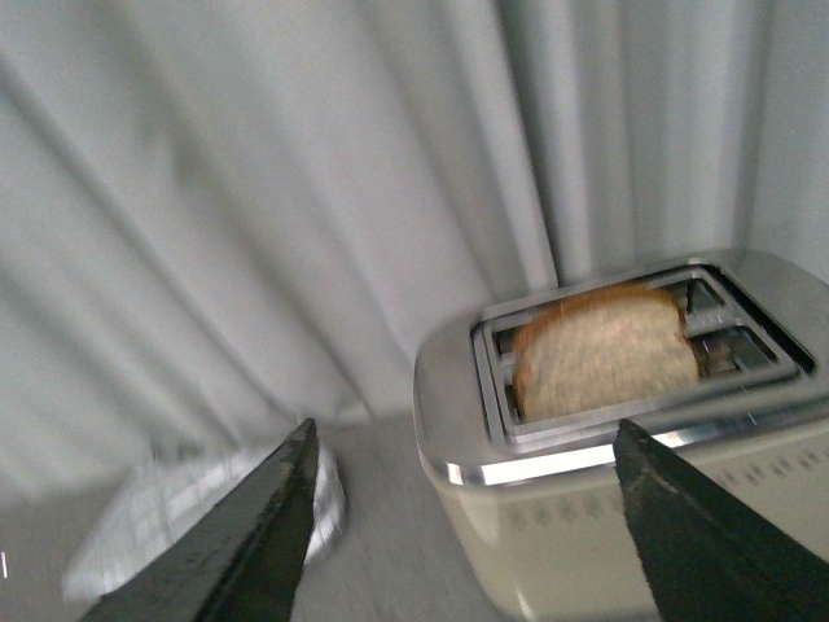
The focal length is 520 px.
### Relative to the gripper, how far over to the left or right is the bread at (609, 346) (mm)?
About 92 millimeters to the right, I think.

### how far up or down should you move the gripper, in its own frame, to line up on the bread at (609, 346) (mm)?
Shift 77 millimeters down.

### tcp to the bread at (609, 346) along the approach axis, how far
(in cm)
Approximately 15 centimeters.

